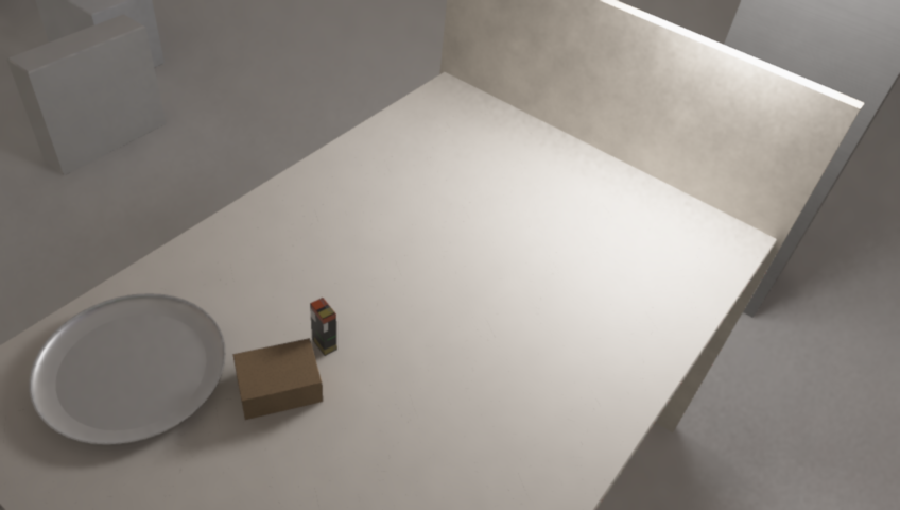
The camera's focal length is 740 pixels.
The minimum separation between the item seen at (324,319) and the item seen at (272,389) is 0.016 meters.
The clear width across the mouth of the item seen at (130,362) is 0.240 meters.
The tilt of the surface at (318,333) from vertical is 0 deg.
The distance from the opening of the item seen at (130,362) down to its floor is 0.014 meters.
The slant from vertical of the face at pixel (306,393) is 0 deg.
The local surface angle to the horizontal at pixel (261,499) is 0 deg.
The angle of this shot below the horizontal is 45 deg.
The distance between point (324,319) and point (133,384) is 0.265 meters.
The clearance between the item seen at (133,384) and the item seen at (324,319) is 0.118 meters.
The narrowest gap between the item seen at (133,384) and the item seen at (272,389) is 0.014 meters.
